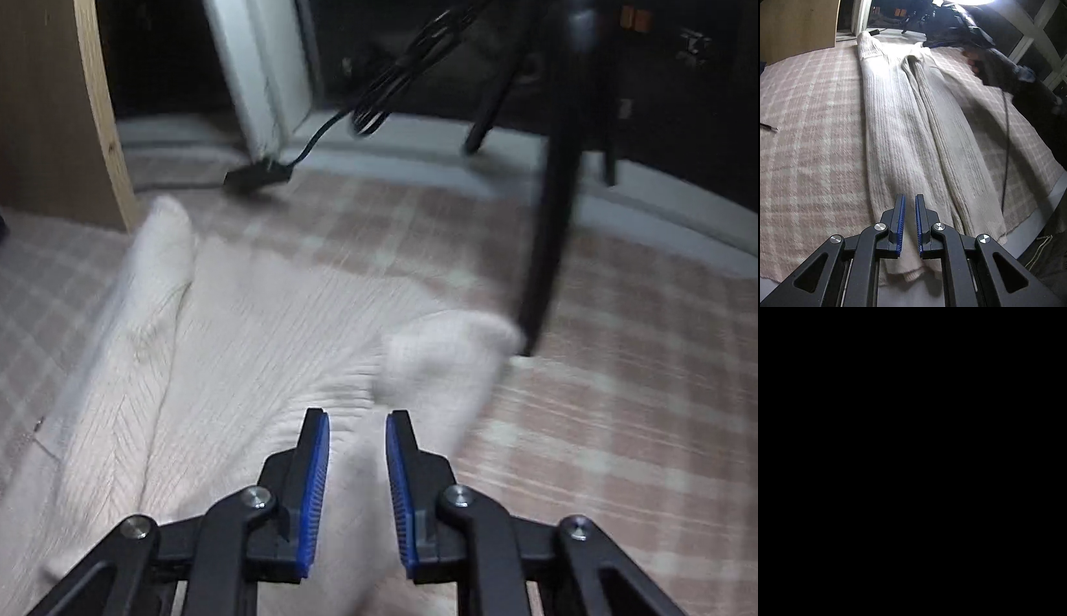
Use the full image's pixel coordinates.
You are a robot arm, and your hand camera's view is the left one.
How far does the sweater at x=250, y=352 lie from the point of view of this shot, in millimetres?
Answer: 184 mm.
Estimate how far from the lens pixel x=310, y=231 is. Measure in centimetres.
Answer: 19.9 cm.
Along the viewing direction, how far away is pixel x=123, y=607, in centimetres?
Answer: 4.0 cm.
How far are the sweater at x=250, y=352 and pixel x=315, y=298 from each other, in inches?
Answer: 1.6 in.
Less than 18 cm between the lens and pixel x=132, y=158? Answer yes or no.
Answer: No.
